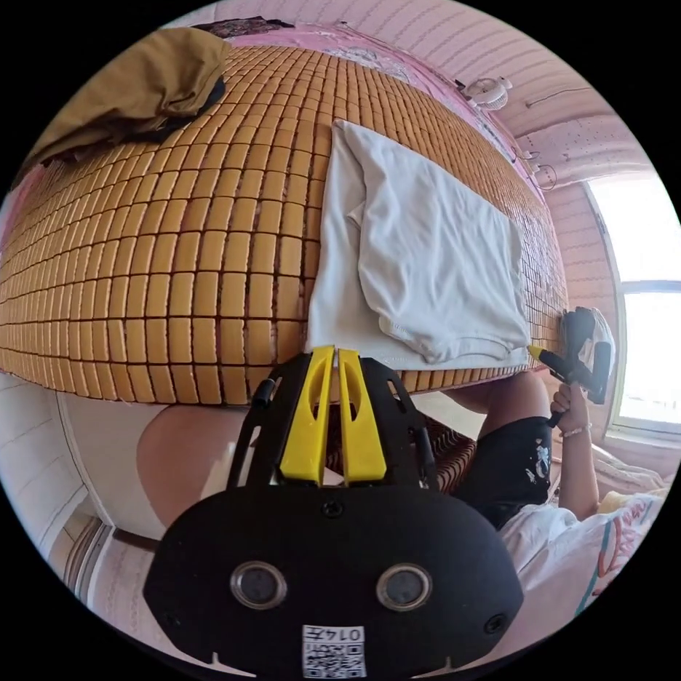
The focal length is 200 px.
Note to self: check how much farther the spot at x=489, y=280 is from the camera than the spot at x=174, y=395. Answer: 16.2 cm.
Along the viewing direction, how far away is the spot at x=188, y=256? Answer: 15.4 cm.
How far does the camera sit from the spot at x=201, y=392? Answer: 16.6 cm.
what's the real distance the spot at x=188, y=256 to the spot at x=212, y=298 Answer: 5.1 cm.
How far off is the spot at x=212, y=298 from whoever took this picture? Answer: 16.3 cm.
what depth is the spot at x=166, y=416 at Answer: 15.3 cm.
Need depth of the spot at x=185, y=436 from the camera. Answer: 15.6 cm.
